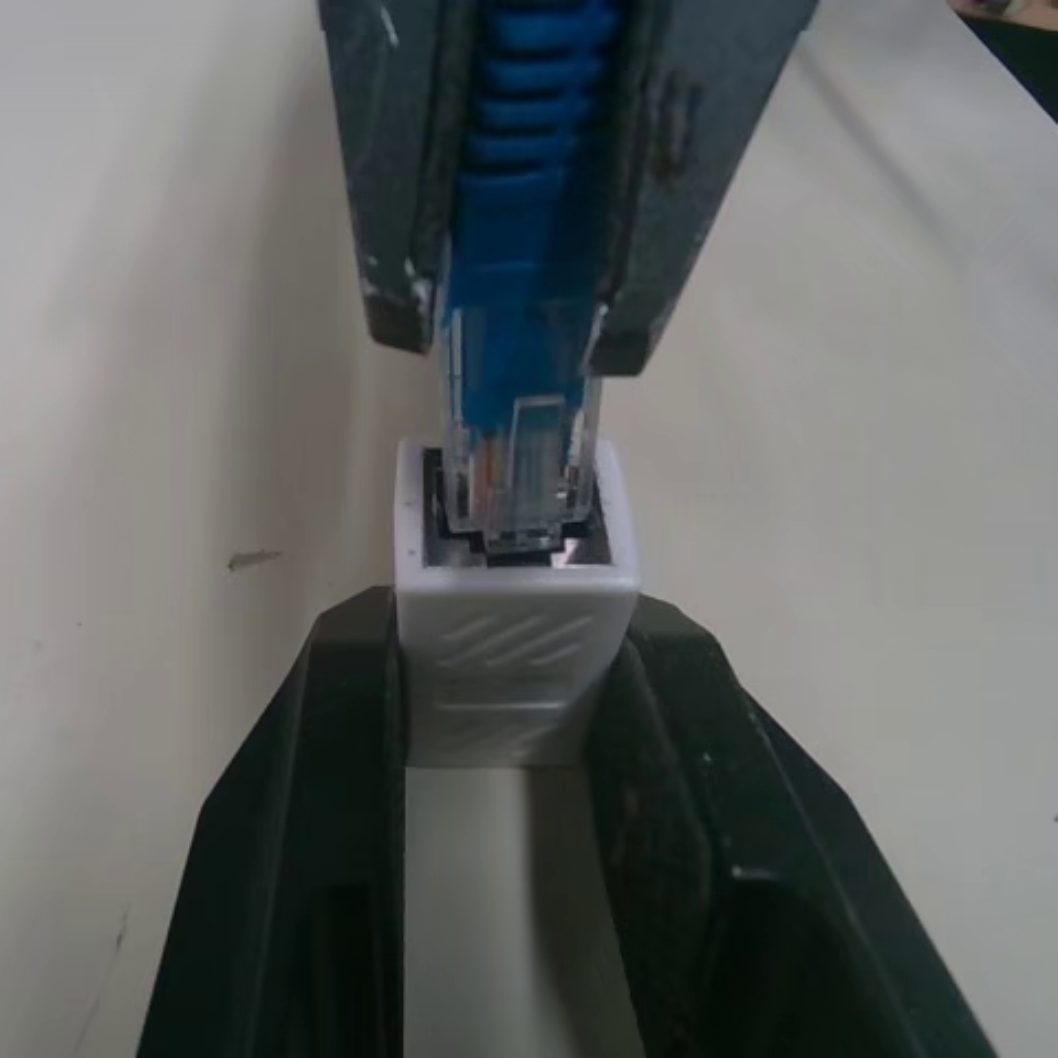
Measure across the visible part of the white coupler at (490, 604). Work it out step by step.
Real size ≈ 2.0 cm
Edges: (395, 605), (636, 603)
Apparent size = √((636 - 395)² + (605 - 603)²) = 241 px
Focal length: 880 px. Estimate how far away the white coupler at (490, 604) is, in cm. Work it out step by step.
Distance from the camera = focal length × real size / apparent size = 880 × 2.0 / 241 = 7.3 cm
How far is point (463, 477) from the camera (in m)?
0.069
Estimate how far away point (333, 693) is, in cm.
7.1
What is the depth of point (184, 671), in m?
0.104
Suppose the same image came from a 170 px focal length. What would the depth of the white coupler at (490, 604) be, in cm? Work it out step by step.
Distance from the camera = focal length × real size / apparent size = 170 × 2.0 / 241 = 1.4 cm
